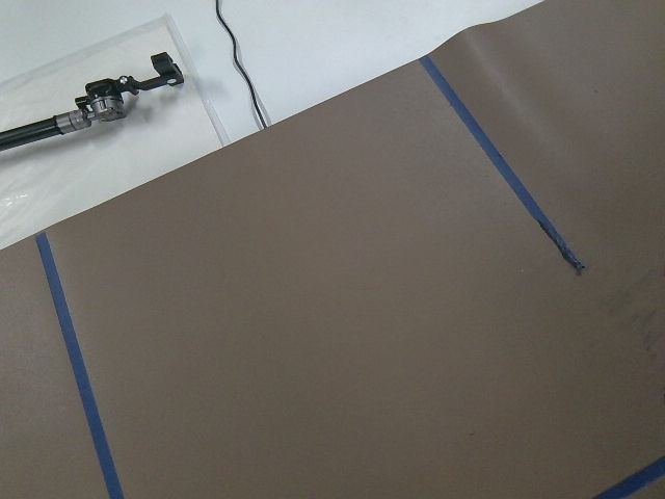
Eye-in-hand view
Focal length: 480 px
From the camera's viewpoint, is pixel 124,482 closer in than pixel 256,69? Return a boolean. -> true
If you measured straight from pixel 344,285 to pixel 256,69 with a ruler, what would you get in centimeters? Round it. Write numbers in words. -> thirty-five centimetres
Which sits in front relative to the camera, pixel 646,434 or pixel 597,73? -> pixel 646,434
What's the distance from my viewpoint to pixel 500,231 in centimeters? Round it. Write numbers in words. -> forty-two centimetres
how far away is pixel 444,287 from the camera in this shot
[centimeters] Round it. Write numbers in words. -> forty centimetres
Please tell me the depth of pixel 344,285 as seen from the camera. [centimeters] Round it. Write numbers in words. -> forty-one centimetres
